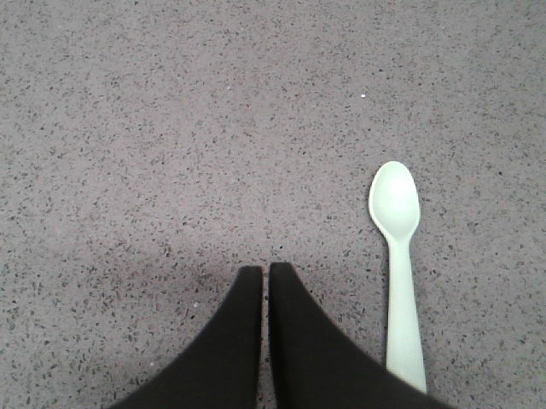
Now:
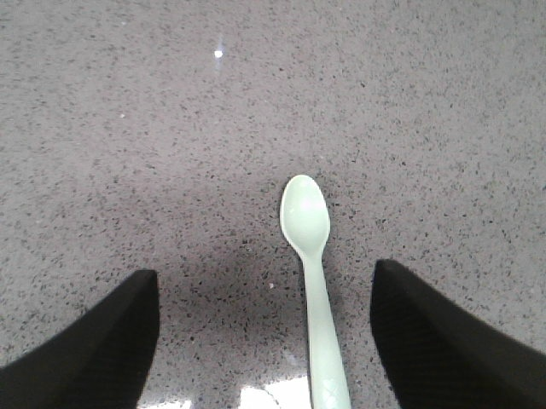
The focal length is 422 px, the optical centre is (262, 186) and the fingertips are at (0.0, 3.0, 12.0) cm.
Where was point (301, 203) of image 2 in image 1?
[392, 187]
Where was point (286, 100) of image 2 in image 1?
[383, 97]
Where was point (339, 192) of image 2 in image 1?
[431, 188]
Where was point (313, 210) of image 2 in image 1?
[404, 196]
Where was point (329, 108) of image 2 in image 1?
[426, 110]
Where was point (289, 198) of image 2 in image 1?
[381, 181]
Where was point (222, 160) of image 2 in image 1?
[315, 140]
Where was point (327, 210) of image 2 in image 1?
[418, 200]
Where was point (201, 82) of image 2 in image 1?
[303, 69]
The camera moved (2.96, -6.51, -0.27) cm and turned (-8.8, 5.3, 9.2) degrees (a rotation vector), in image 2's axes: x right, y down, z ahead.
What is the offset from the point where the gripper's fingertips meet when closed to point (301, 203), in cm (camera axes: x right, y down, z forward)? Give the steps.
Same point in image 1: (392, 187)
Lens distortion: small
Corrected for the turn = (392, 187) rotated by (8.8, -5.3, -9.2) degrees = (345, 105)
Disparity in y = 105 - 203 = -98 px
Pixels from centre = 105 - 186 = -81 px
Depth = (focal length × move down - pixels from centre × move ahead) / disparity = (422 × (-6.51) - (-81) × (-0.27)) / (-98) = (-2747.22 - 21.87) / (-98) = -2769.09 / (-98) = 28.3 cm
Right of the camera = (x - centre x) × depth / focal length = (301 - 262) × 28.3 / 422 = 2.6 cm
Down from the camera = (y - centre y) × depth / focal length = (203 - 186) × 28.3 / 422 = 1.1 cm
From the fingertips = (right, down, depth) - fingertips = (2.6, 1.1, 28.3) - (0.0, 3.0, 12.0) = (2.6, -1.9, 16.3) cm
Between the fingers? no
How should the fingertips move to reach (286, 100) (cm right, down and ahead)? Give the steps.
Same point in image 1: (383, 97)
Lens distortion: small
Corrected for the turn = (383, 97) rotated by (8.8, -5.3, -9.2) degrees = (325, 13)
Disparity in y = 13 - 100 = -87 px
Pixels from centre = 13 - 186 = -173 px
Depth = (focal length × move down - pixels from centre × move ahead) / disparity = (422 × (-6.51) - (-173) × (-0.27)) / (-87) = (-2747.22 - 46.71) / (-87) = -2793.93 / (-87) = 32.1 cm
Right of the camera = (x - centre x) × depth / focal length = (286 - 262) × 32.1 / 422 = 1.8 cm
Down from the camera = (y - centre y) × depth / focal length = (100 - 186) × 32.1 / 422 = -6.5 cm
From the fingertips = (right, down, depth) - fingertips = (1.8, -6.5, 32.1) - (0.0, 3.0, 12.0) = (1.8, -9.5, 20.1) cm
Between the fingers? no
